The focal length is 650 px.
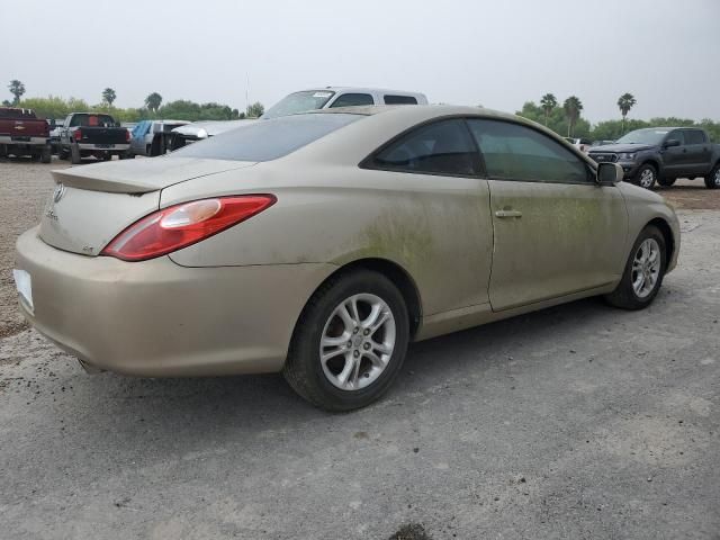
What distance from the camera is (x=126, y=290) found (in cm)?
252

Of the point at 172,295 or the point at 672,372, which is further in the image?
the point at 672,372

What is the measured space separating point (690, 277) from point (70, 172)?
220 inches

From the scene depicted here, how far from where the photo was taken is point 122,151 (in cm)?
2162

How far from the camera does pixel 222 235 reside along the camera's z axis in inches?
104

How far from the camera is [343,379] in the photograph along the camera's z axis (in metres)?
3.11

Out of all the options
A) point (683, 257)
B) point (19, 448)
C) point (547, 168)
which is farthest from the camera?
point (683, 257)

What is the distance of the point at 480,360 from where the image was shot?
3.93m

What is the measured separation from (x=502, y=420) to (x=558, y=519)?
803mm

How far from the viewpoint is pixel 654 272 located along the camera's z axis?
512cm

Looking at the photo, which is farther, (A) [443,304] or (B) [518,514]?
(A) [443,304]

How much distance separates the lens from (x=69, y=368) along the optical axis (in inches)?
146

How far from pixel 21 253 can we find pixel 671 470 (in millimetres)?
3029

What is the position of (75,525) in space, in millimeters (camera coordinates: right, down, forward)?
(-995, 897, 2287)

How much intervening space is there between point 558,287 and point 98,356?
2796 mm

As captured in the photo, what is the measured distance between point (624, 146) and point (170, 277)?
15.0m

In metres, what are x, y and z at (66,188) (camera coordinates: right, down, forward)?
(-1.40, -0.39, 3.11)

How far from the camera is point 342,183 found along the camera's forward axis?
3.05m

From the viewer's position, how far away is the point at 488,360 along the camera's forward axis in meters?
3.92

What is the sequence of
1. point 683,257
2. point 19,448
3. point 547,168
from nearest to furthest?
point 19,448, point 547,168, point 683,257

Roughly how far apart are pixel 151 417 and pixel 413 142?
6.30 feet

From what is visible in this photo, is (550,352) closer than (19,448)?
No

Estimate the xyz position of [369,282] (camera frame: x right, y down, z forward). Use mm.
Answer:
(46, 62, 3117)
